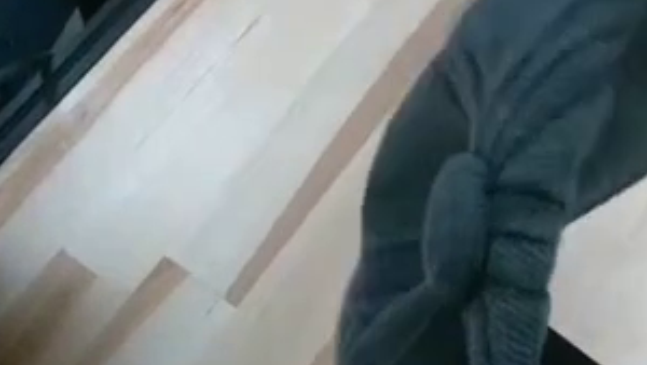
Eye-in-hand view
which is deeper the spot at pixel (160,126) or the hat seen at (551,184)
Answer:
spot at pixel (160,126)
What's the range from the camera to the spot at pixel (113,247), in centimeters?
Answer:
34.8
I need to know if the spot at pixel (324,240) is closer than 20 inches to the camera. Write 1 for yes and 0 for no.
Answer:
1
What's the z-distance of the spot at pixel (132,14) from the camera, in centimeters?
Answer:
39.2
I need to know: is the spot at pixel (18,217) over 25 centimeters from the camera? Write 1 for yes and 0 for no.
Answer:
1
